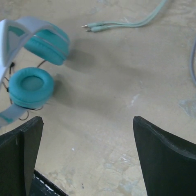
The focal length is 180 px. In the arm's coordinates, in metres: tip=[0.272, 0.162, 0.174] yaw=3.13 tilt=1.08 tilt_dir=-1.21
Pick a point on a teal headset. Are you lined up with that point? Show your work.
Teal headset: pixel (31, 85)
Spot straight below the gripper: (145, 116)
Offset right in the picture ≈ -0.198 m
Offset up in the picture ≈ 0.059 m
Picture right, in the arm's axes = (cos(yaw), sin(yaw)) = (cos(3.13), sin(3.13)) = (-1.000, 0.012)
Picture up, in the arm's axes = (-sin(yaw), cos(yaw)) = (-0.012, -1.000)
Move = offset right · picture right + offset up · picture up = -0.198 · (-1.000, 0.012) + 0.059 · (-0.012, -1.000) = (0.197, -0.061) m
Goal = tip + move = (0.272, 0.162) + (0.197, -0.061) = (0.469, 0.101) m
Length of the move = √(0.197² + (-0.061)²) = 0.206 m
Lined up (within 0.02 m)? 0.206 ≥ 0.02, so no
